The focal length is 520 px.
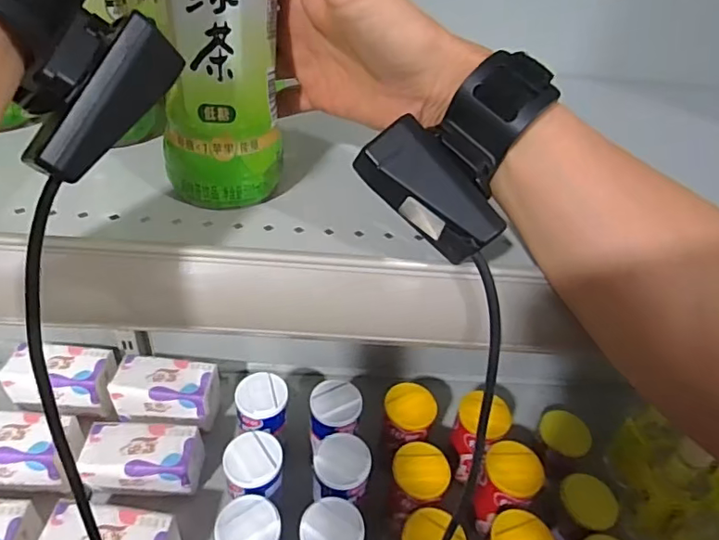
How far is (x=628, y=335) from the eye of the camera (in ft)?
0.741

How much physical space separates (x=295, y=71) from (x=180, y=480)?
543 mm

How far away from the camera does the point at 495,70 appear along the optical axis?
230mm

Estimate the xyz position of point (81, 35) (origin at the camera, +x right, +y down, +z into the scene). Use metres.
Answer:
(-0.101, -0.085, 0.182)

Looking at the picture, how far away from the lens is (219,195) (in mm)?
285

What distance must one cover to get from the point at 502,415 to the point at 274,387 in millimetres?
295

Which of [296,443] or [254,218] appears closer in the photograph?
[254,218]

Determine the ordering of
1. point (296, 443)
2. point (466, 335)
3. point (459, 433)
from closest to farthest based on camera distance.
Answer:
point (466, 335) → point (459, 433) → point (296, 443)

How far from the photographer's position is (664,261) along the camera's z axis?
0.208 m

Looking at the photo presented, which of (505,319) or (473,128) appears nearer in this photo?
(473,128)

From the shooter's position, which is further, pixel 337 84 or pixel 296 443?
pixel 296 443

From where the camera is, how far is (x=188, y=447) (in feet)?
2.158

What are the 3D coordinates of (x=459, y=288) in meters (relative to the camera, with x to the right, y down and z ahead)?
(0.049, 0.008, 0.258)

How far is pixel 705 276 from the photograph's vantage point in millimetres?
203

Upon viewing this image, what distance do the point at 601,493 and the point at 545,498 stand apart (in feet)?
0.292

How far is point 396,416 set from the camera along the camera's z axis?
685 millimetres

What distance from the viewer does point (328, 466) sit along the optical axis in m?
0.619

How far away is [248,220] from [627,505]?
0.680 metres

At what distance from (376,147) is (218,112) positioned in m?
0.088

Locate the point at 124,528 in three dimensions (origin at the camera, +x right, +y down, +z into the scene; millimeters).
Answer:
(-251, 273, 576)

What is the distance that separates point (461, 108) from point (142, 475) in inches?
23.60

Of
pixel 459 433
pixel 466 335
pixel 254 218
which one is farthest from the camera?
pixel 459 433

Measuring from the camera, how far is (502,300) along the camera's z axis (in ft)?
0.863
